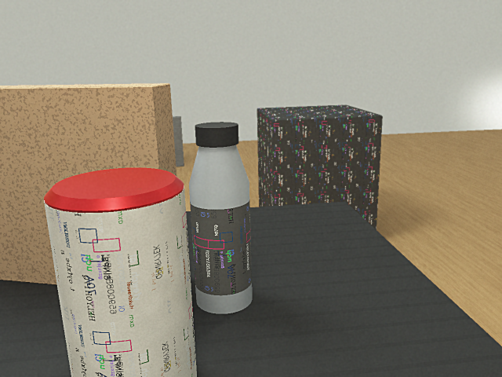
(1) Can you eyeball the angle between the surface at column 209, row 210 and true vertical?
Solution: ~1°
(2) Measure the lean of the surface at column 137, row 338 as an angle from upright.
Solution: ~0°
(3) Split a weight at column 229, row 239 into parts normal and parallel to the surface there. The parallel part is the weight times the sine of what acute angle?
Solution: ~90°
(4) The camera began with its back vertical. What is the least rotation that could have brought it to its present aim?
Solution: ~16°
